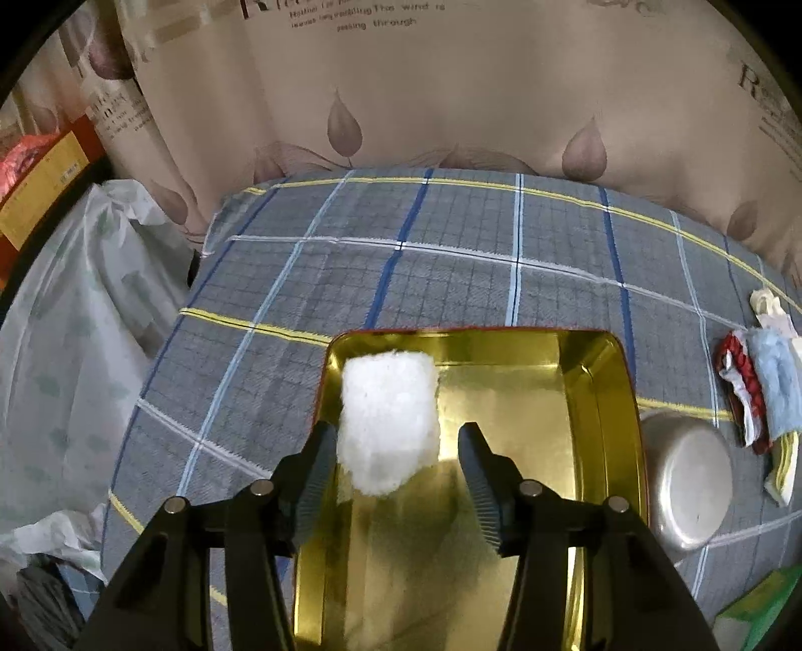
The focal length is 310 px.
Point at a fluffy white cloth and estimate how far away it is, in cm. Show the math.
Position in the image: (386, 425)
Edges: (386, 351), (389, 495)
Apparent size = sqrt((389 - 386)**2 + (495 - 351)**2) = 144 px
True size ~ 7.5 cm
Distance = focal length * true size / apparent size = 310 * 7.5 / 144 = 16.1 cm
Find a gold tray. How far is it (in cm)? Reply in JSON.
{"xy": [609, 400], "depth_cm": 14.9}
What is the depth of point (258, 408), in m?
0.210
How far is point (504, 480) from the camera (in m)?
0.080
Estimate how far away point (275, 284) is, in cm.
26.8
